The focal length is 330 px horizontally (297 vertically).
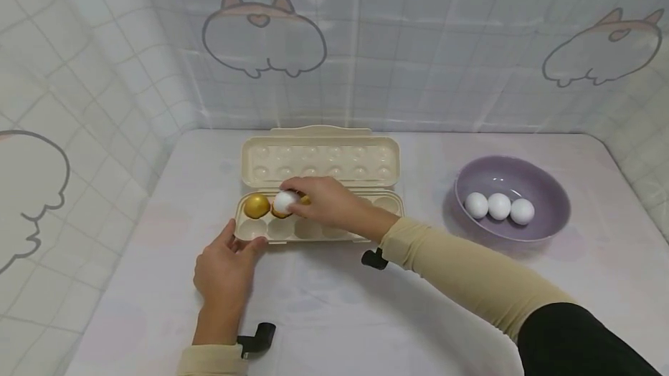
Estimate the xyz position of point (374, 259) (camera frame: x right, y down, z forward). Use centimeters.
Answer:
(6.1, 12.0, 50.2)

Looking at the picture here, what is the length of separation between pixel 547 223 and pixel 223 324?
56.6 centimetres

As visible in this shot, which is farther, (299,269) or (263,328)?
(299,269)

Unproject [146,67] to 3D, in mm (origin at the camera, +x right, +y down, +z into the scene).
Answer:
(-348, -248, 653)

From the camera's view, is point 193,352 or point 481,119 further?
point 481,119

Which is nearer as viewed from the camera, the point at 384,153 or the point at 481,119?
the point at 384,153

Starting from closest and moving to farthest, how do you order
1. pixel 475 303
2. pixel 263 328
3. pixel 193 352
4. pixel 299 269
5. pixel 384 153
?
pixel 475 303 → pixel 193 352 → pixel 263 328 → pixel 299 269 → pixel 384 153

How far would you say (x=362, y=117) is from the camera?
0.744 meters

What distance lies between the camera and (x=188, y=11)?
21.93 inches

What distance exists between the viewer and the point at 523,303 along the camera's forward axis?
33.5 cm

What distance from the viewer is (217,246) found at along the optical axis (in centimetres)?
52.2

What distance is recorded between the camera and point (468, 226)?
61.4cm

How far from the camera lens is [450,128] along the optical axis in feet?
2.506

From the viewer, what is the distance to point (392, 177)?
64.8 centimetres

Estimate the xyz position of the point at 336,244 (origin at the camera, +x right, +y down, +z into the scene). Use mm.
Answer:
(5, 111, 596)

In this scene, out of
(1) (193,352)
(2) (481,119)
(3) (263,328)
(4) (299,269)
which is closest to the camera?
(1) (193,352)

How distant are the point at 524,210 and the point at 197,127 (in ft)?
2.460

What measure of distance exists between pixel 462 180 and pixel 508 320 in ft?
1.135

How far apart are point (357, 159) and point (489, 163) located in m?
0.254

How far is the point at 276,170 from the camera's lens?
26.12 inches

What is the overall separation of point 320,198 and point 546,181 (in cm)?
42.8

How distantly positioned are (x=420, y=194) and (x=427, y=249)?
0.293 meters

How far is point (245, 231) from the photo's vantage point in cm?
60.1
